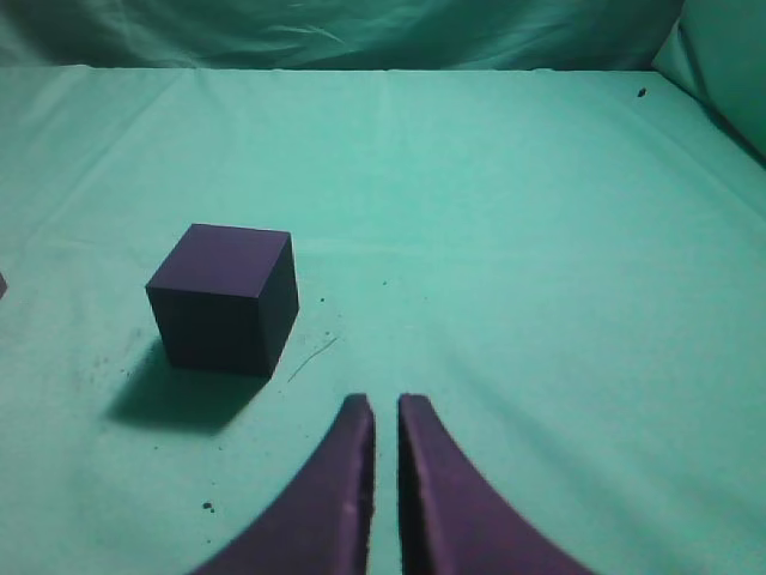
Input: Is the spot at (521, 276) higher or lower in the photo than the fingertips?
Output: Higher
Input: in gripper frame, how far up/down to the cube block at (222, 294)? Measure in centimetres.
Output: 4.7 centimeters down
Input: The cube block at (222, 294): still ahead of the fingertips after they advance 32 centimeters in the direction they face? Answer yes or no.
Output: No
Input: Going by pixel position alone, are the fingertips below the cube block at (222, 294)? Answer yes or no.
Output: Yes
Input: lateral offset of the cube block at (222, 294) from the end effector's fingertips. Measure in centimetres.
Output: 6.8 centimeters to the left
